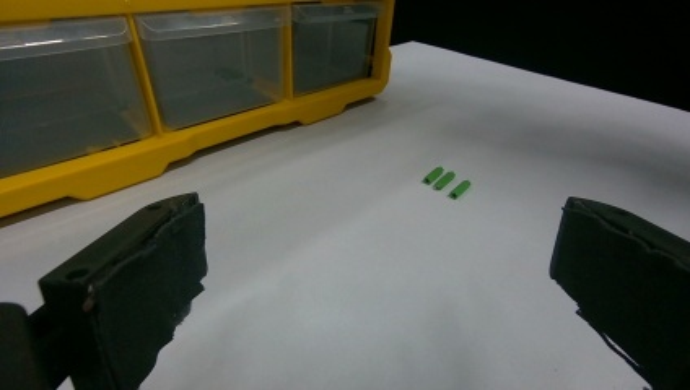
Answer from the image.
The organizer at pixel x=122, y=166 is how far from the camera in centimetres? approximately 23.8 cm
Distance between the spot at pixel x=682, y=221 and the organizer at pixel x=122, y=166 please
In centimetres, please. approximately 40.6 cm
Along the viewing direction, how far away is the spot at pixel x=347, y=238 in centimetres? approximately 22.1 cm
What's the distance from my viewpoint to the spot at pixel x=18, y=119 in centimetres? approximately 20.0 cm
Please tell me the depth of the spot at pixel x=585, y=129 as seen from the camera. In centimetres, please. approximately 39.1 cm
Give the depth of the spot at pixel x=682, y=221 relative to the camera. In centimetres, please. approximately 26.1 cm
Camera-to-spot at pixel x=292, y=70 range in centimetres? approximately 31.5 cm
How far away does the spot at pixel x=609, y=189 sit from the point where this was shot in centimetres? approximately 29.2 cm
